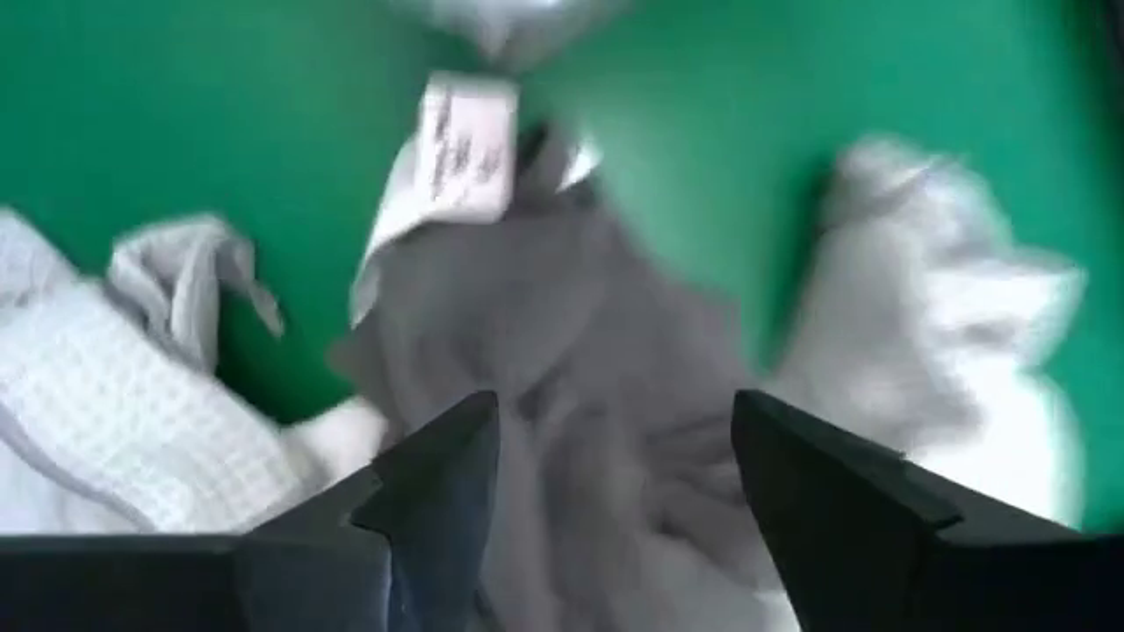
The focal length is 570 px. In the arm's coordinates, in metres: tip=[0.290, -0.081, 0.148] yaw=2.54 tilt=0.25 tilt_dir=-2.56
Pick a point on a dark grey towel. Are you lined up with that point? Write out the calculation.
Dark grey towel: at (562, 351)
Going straight down, the gripper lands at: (570, 332)
Gap right in the picture ≈ -0.004 m
Gap up in the picture ≈ -0.007 m
Picture right, in the arm's axes = (cos(yaw), sin(yaw)) = (cos(2.54), sin(2.54)) = (-0.824, 0.566)
Picture up, in the arm's axes = (-sin(yaw), cos(yaw)) = (-0.566, -0.824)
Move = gap right × picture right + gap up × picture up = -0.004 × (-0.824, 0.566) + (-0.007) × (-0.566, -0.824) = (0.007, 0.004) m
Goal = tip + move = (0.290, -0.081) + (0.007, 0.004) = (0.297, -0.077) m
Distance to move = √(0.007² + 0.004²) = 0.008 m
Lined up (within 0.02 m)? 0.008 < 0.02, so yes
